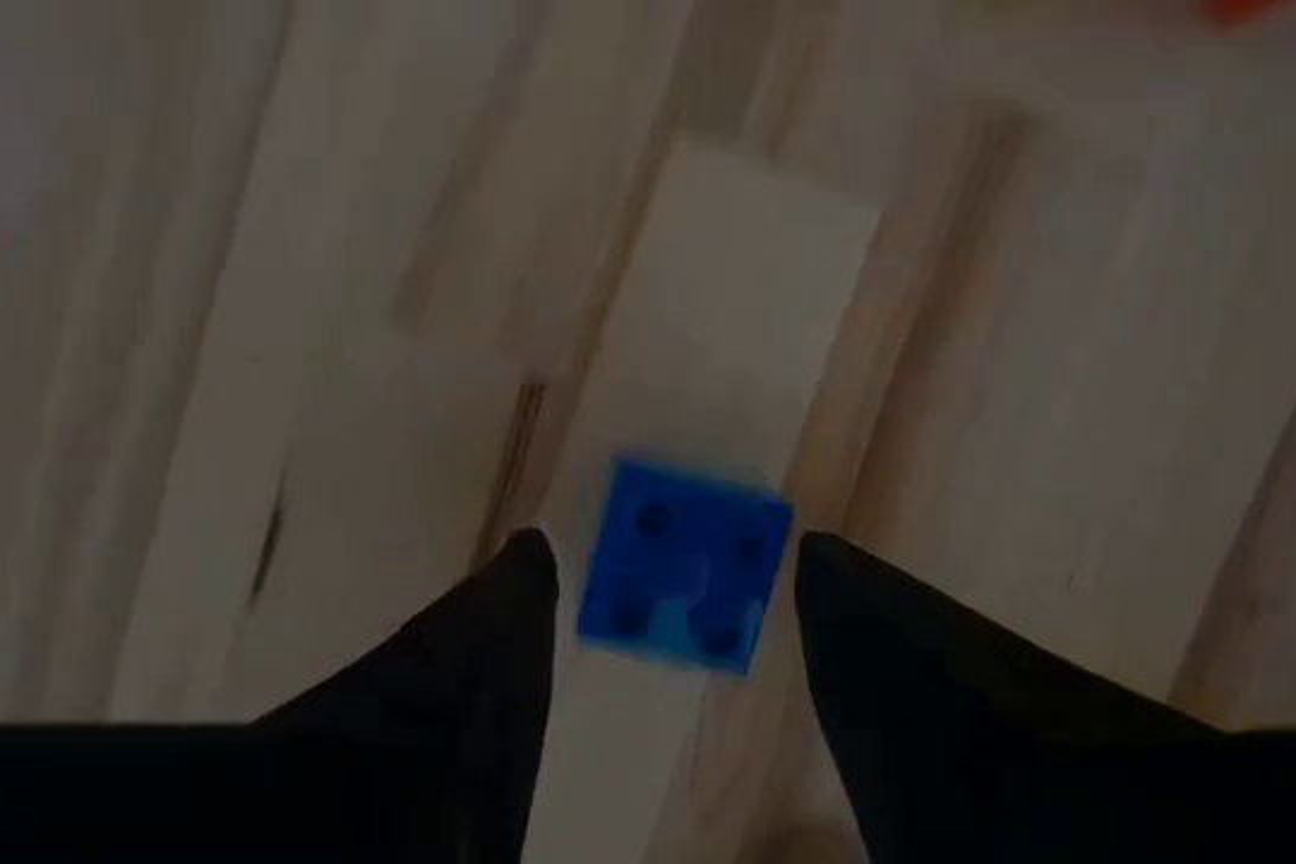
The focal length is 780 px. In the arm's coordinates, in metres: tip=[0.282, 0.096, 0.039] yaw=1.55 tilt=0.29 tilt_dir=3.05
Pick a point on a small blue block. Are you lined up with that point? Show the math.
Small blue block: pixel (680, 565)
Spot straight below the gripper: (674, 548)
Gap right in the image ≈ 0.001 m
Gap up in the image ≈ -0.003 m
Image right, in the arm's axes = (cos(yaw), sin(yaw)) = (cos(1.55), sin(1.55)) = (0.021, 1.000)
Image up, in the arm's axes = (-sin(yaw), cos(yaw)) = (-1.000, 0.021)
Move = gap right × image right + gap up × image up = 0.001 × (0.021, 1.000) + (-0.003) × (-1.000, 0.021) = (0.003, 0.001) m
Target = tip + move = (0.282, 0.096) + (0.003, 0.001) = (0.285, 0.097) m
Length of the move = √(0.003² + 0.001²) = 0.003 m
Lined up (within 0.02 m)? 0.003 < 0.02, so yes
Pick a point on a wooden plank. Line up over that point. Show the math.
Wooden plank: pixel (718, 313)
Spot straight below the gripper: (674, 548)
Gap right in the image ≈ 0.010 m
Gap up in the image ≈ 0.040 m
Image right, in the arm's axes = (cos(yaw), sin(yaw)) = (cos(1.55), sin(1.55)) = (0.021, 1.000)
Image up, in the arm's axes = (-sin(yaw), cos(yaw)) = (-1.000, 0.021)
Move = gap right × image right + gap up × image up = 0.010 × (0.021, 1.000) + 0.040 × (-1.000, 0.021) = (-0.040, 0.011) m
Target = tip + move = (0.282, 0.096) + (-0.040, 0.011) = (0.242, 0.107) m
Length of the move = √((-0.040)² + 0.011²) = 0.041 m
Lined up before the move (within 0.02 m)? 0.041 ≥ 0.02, so no
